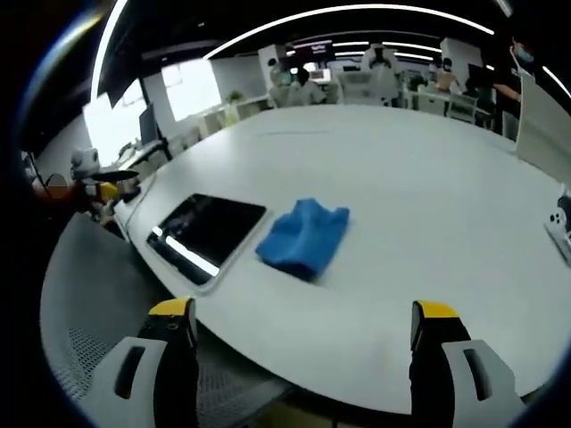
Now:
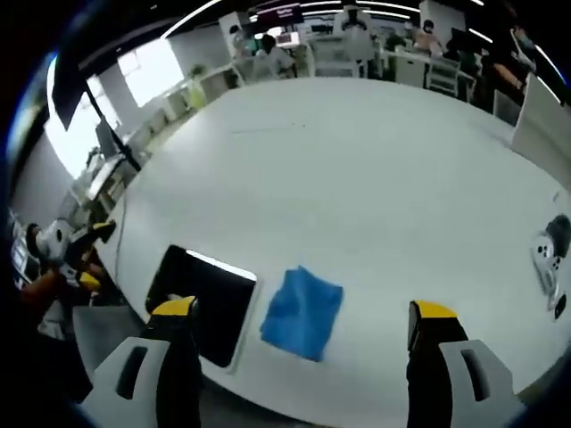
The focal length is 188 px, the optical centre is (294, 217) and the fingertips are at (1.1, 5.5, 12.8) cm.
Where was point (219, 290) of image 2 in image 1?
[226, 218]
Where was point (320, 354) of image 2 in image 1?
[319, 274]
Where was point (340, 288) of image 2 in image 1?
[346, 210]
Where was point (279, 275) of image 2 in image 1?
[288, 207]
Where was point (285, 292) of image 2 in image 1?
[291, 214]
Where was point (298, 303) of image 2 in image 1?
[302, 222]
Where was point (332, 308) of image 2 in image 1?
[337, 226]
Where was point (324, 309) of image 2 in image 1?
[328, 227]
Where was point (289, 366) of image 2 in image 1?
[281, 285]
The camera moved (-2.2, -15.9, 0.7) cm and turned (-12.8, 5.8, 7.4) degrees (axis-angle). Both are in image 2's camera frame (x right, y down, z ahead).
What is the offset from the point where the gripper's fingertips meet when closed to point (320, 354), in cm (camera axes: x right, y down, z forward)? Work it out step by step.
Match in image 1: (319, 274)
Lens distortion: too large to triangulate
Depth by eye ≈ 18.5 cm
Right of the camera ≈ 3.3 cm
Down from the camera ≈ 16.9 cm
From the fingertips = (right, down, depth) − fingertips = (3.3, 16.9, 18.5) − (1.1, 5.5, 12.8) = (2.2, 11.4, 5.7) cm
Is that point where the fingertips would close? no
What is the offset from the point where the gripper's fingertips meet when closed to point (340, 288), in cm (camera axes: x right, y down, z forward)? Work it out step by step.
Match in image 1: (346, 210)
Lens distortion: small
Without the rotation = (346, 210) rotated by (12.8, -5.8, -7.4) degrees = (323, 162)
Parallax in y = 162 − 288 = -126 px
Pixels from centre = 162 − 217 = -55 px
Depth = (focal length × move down − pixels from centre × move ahead) ÷ parallax = (188 × (-15.9) − (-55) × 0.7) ÷ (-126) = (-2989.2 − (-38.5)) ÷ (-126) = -2950.7 ÷ (-126) = 23.4 cm
Right of the camera ≈ 6.2 cm
Down from the camera ≈ 9.5 cm
From the fingertips = (right, down, depth) − fingertips = (6.2, 9.5, 23.4) − (1.1, 5.5, 12.8) = (5.1, 4.0, 10.6) cm
Is that point where the fingertips would close? no
